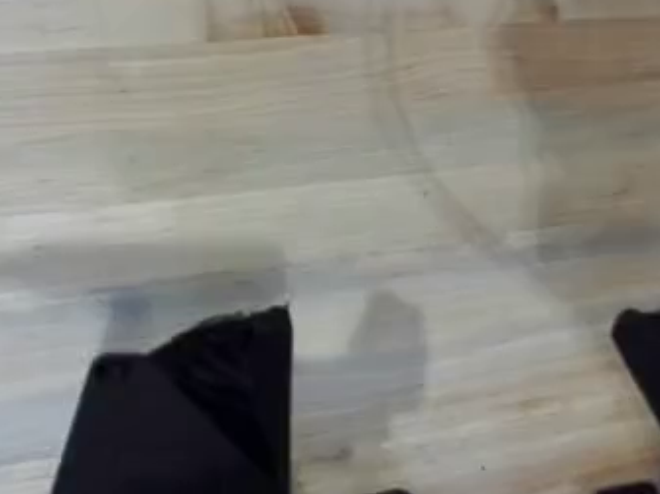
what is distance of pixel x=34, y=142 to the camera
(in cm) 40.1 cm
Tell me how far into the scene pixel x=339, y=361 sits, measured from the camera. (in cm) 44.4 cm
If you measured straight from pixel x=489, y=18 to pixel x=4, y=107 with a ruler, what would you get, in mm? 307 mm
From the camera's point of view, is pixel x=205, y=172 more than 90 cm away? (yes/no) no
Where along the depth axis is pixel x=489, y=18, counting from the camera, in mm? 482 mm
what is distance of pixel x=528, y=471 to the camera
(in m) 0.477 m
